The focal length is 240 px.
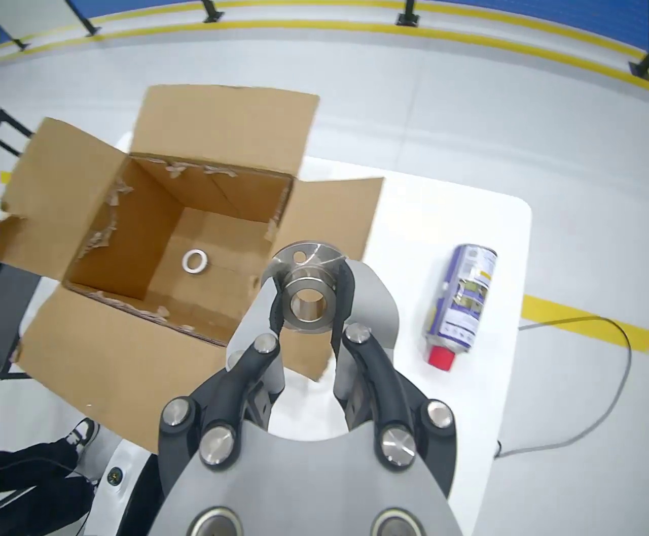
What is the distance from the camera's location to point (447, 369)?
13.96 inches

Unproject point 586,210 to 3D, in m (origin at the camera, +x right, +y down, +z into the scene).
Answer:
(1.258, -0.272, 1.059)

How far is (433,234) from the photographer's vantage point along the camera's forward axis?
0.453 meters

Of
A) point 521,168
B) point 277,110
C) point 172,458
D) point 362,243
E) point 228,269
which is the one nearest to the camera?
point 172,458

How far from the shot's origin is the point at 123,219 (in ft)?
1.374

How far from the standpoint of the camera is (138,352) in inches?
11.12

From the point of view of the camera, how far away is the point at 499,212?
45.4 cm

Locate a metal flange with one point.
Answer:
[305, 256]

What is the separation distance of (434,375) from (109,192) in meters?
0.596

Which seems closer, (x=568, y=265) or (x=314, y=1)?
(x=568, y=265)

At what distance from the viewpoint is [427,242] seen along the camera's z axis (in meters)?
0.449

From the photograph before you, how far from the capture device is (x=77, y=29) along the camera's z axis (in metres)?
2.117

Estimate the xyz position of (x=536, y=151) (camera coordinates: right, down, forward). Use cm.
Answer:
(111.9, -60.3, 118.2)

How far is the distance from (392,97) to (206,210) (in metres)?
1.419

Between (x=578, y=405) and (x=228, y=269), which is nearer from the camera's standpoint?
(x=228, y=269)

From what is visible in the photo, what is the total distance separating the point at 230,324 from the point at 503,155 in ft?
4.920

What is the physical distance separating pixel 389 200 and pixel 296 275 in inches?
16.29

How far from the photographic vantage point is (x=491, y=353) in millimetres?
382
